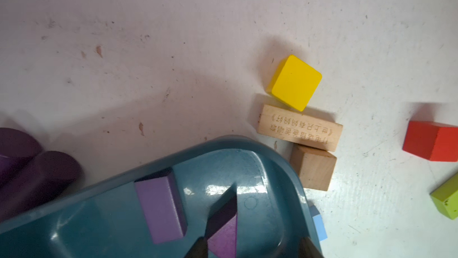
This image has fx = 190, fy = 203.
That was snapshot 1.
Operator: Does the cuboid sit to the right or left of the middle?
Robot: Left.
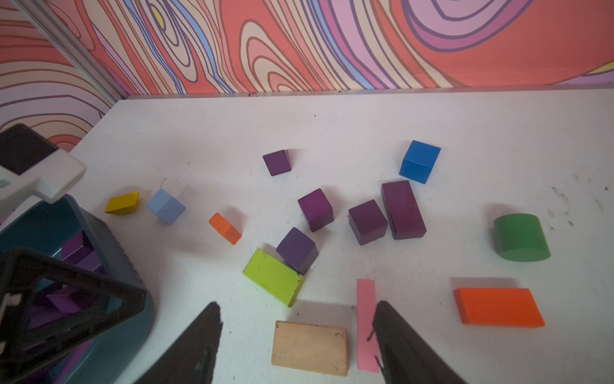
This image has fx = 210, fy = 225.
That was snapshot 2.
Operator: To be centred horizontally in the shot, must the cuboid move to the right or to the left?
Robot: Left.
